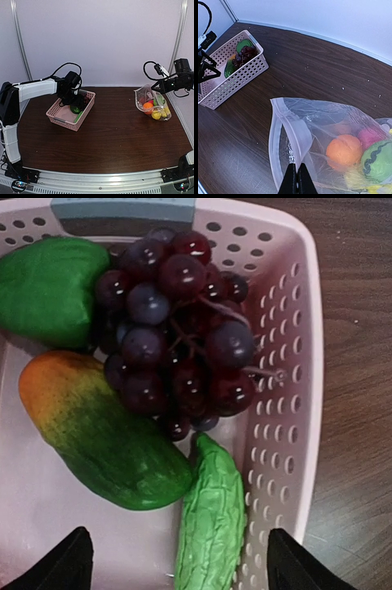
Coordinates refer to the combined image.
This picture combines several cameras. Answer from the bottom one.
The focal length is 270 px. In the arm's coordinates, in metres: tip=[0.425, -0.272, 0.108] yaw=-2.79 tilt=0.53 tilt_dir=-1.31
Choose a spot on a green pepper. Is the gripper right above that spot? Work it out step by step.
Green pepper: pixel (43, 288)
Where the gripper would land: (174, 507)
Gap right in the image ≈ -0.072 m
Gap up in the image ≈ 0.117 m
Image right, in the arm's axes = (cos(yaw), sin(yaw)) = (cos(-2.79), sin(-2.79)) = (-0.939, -0.344)
Image up, in the arm's axes = (-sin(yaw), cos(yaw)) = (0.344, -0.939)
Move = gap right * image right + gap up * image up = -0.072 * (-0.939, -0.344) + 0.117 * (0.344, -0.939) = (0.108, -0.085) m
Goal = tip + move = (0.425, -0.272) + (0.108, -0.085) = (0.533, -0.357) m
Length of the move = sqrt(0.108^2 + (-0.085)^2) = 0.137 m
Lined up (within 0.02 m)? 0.137 >= 0.02, so no
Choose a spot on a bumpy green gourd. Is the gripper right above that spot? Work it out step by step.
Bumpy green gourd: pixel (213, 524)
Where the gripper would land: (174, 507)
Gap right in the image ≈ 0.022 m
Gap up in the image ≈ -0.011 m
Image right, in the arm's axes = (cos(yaw), sin(yaw)) = (cos(-2.79), sin(-2.79)) = (-0.939, -0.344)
Image up, in the arm's axes = (-sin(yaw), cos(yaw)) = (0.344, -0.939)
Move = gap right * image right + gap up * image up = 0.022 * (-0.939, -0.344) + (-0.011) * (0.344, -0.939) = (-0.024, 0.003) m
Goal = tip + move = (0.425, -0.272) + (-0.024, 0.003) = (0.401, -0.269) m
Length of the move = sqrt((-0.024)^2 + 0.003^2) = 0.024 m
Lined up (within 0.02 m)? 0.024 >= 0.02, so no
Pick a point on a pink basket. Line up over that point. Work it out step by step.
Pink basket: pixel (285, 401)
Where the gripper would land: (174, 507)
Gap right in the image ≈ 0.056 m
Gap up in the image ≈ 0.058 m
Image right, in the arm's axes = (cos(yaw), sin(yaw)) = (cos(-2.79), sin(-2.79)) = (-0.939, -0.344)
Image up, in the arm's axes = (-sin(yaw), cos(yaw)) = (0.344, -0.939)
Move = gap right * image right + gap up * image up = 0.056 * (-0.939, -0.344) + 0.058 * (0.344, -0.939) = (-0.033, -0.074) m
Goal = tip + move = (0.425, -0.272) + (-0.033, -0.074) = (0.392, -0.346) m
Length of the move = sqrt((-0.033)^2 + (-0.074)^2) = 0.081 m
Lined up before moving (within 0.02 m)? 0.081 >= 0.02, so no
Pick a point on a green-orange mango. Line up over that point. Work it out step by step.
Green-orange mango: pixel (104, 435)
Where the gripper would land: (174, 507)
Gap right in the image ≈ -0.036 m
Gap up in the image ≈ 0.041 m
Image right, in the arm's axes = (cos(yaw), sin(yaw)) = (cos(-2.79), sin(-2.79)) = (-0.939, -0.344)
Image up, in the arm's axes = (-sin(yaw), cos(yaw)) = (0.344, -0.939)
Move = gap right * image right + gap up * image up = -0.036 * (-0.939, -0.344) + 0.041 * (0.344, -0.939) = (0.048, -0.026) m
Goal = tip + move = (0.425, -0.272) + (0.048, -0.026) = (0.473, -0.298) m
Length of the move = sqrt(0.048^2 + (-0.026)^2) = 0.055 m
Lined up before moving (within 0.02 m)? 0.055 >= 0.02, so no
